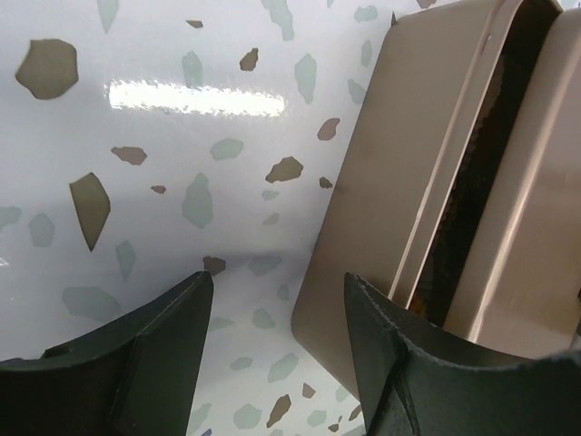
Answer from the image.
What's the distance from my viewpoint to the tin wall located at (382, 181), in cm?
15.0

Can you tell how far the lid located at (536, 181) is from the camera, in cm?
12.4

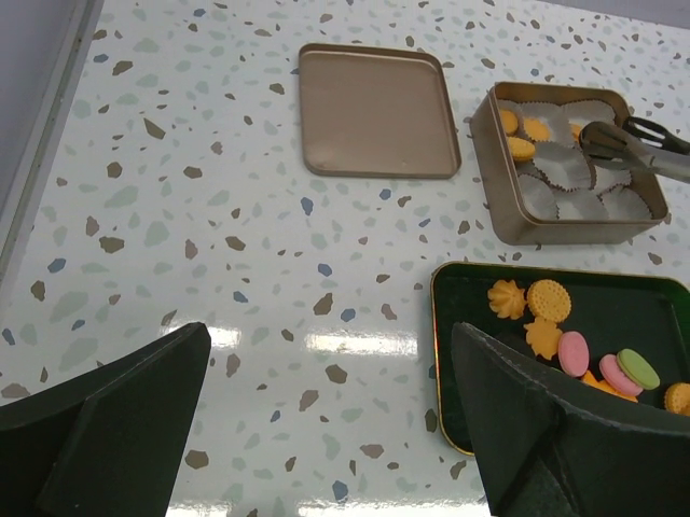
What's the distance from my viewpoint to the open gold tin located at (491, 172), in cm?
48.1

Can you tell how far point (130, 347) is from the camera, in cm?
36.3

